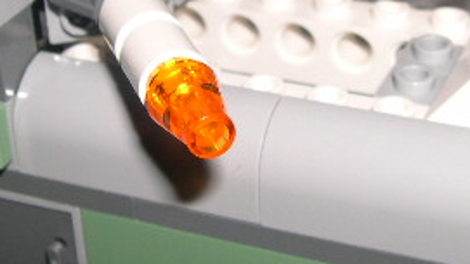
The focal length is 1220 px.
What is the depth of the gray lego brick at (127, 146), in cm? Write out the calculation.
Opposite edges: (13, 108), (260, 161)
Physical size: about 3.1 cm
Size in pixels = sqrt((260 - 13)^2 + (161 - 108)^2) = 253 px
Distance = focal length * physical size / size in pixels = 1220 * 3.1 / 253 = 14.9 cm
